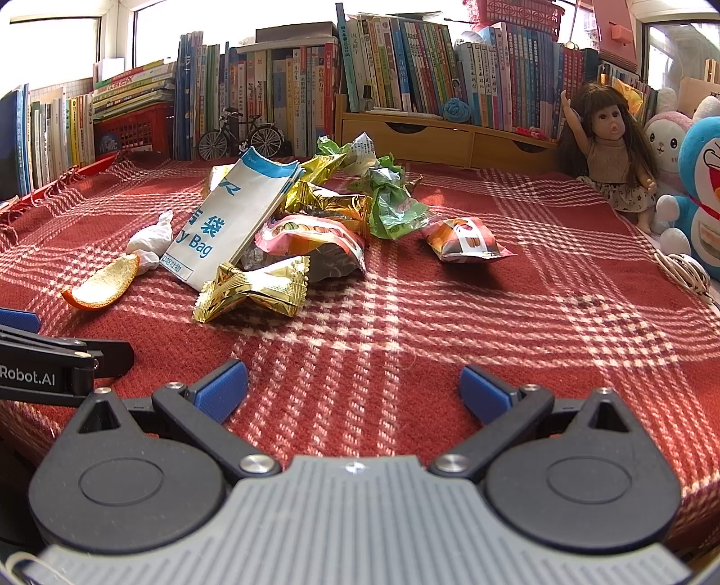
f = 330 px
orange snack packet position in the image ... 464,241
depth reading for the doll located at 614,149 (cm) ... 40.5
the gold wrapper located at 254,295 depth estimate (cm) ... 17.1
